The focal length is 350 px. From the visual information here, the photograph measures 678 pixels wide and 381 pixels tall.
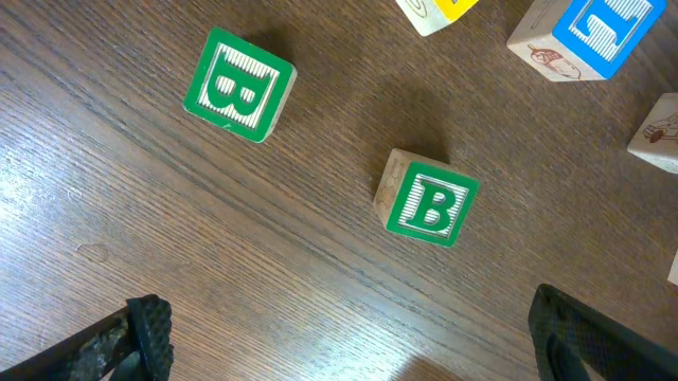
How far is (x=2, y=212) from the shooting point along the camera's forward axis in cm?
15.4

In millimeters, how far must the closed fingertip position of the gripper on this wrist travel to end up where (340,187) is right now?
76

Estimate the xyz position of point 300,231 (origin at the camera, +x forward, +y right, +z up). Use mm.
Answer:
(167, -19, -19)

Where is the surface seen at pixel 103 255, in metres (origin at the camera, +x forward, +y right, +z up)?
(0.163, -0.114, -0.031)

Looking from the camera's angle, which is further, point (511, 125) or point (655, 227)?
point (655, 227)

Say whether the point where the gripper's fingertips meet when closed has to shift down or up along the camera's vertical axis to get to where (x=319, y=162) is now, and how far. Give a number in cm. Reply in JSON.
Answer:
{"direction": "up", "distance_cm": 4.7}

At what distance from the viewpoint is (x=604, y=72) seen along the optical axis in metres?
0.12

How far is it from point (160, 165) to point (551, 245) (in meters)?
0.20

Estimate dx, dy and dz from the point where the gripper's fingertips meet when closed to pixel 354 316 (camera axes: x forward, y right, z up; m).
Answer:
(0.087, 0.008, -0.033)

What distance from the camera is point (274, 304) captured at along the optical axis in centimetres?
17.7

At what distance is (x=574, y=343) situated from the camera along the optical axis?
71mm

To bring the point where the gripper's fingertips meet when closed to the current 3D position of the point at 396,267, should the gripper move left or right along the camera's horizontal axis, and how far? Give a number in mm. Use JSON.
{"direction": "right", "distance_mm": 30}

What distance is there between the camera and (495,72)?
15.2 centimetres

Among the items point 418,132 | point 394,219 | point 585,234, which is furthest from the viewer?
point 585,234

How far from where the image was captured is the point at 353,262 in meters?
0.17

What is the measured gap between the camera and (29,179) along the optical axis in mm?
151

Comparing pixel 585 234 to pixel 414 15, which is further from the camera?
pixel 585 234

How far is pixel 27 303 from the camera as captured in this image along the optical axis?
0.549 ft

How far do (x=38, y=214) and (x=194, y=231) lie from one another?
7.0cm

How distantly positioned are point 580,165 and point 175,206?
0.641 feet

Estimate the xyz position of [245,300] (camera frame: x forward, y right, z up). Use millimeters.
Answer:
(175, -49, -55)

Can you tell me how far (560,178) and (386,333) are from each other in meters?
0.12

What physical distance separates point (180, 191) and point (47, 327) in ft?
0.34

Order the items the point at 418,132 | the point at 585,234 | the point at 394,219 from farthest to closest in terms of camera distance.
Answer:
1. the point at 585,234
2. the point at 418,132
3. the point at 394,219

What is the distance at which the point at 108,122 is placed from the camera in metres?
0.15

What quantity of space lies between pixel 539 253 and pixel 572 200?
0.103ft

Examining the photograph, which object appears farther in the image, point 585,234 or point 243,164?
point 585,234
